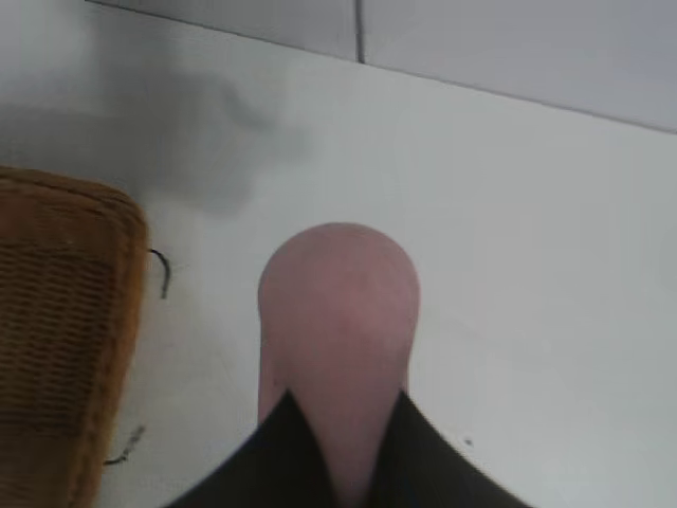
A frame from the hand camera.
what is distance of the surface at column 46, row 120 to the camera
409 millimetres.
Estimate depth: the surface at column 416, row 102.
406 millimetres.
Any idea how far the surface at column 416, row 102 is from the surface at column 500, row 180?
85 millimetres.
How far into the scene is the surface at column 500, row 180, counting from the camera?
397 millimetres.
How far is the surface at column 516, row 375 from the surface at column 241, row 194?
232 millimetres.
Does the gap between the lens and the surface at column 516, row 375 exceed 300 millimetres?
Yes.
